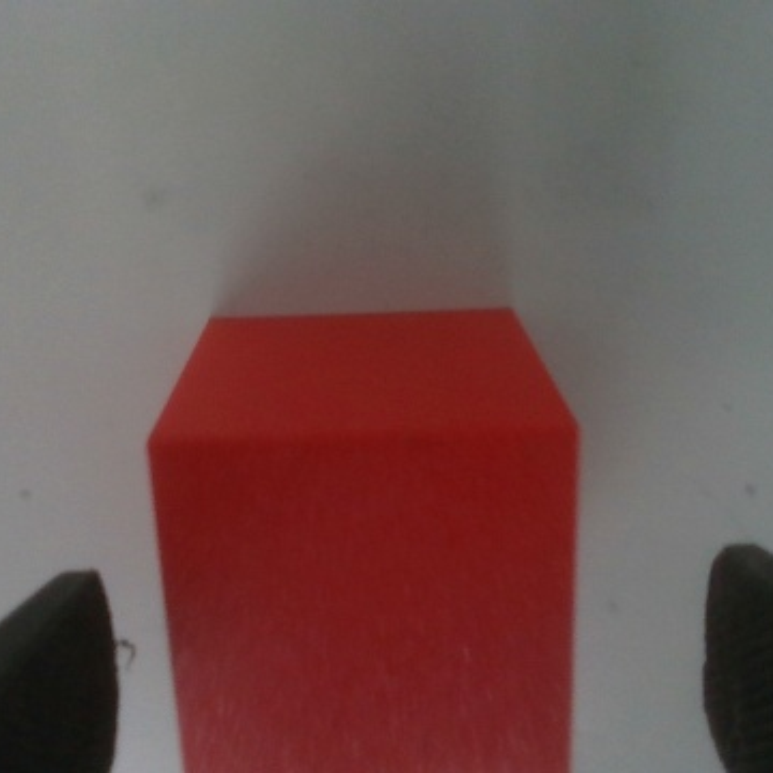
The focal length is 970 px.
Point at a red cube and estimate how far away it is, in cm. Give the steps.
Pixel: (366, 441)
Opposite edges: (159, 541), (574, 541)
Size in pixels = 574 - 159 = 415 px
Actual size ~ 4.7 cm
Distance from the camera = focal length * actual size / size in pixels = 970 * 4.7 / 415 = 11.0 cm
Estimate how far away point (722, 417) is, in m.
0.15
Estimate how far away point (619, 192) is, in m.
0.14
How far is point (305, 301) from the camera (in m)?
0.15
